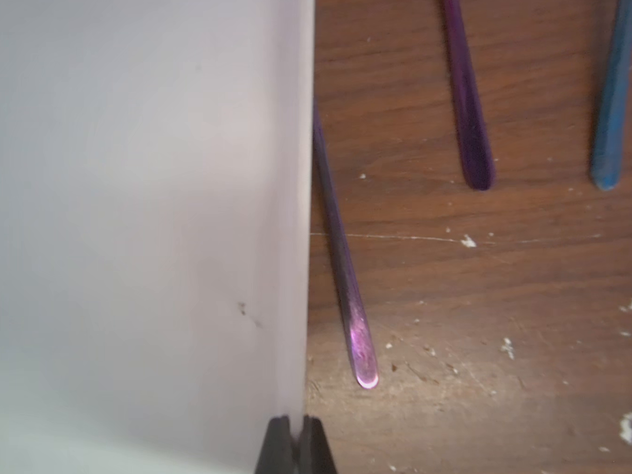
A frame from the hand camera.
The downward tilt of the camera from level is 84 degrees.
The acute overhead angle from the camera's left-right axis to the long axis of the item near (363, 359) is 76 degrees.
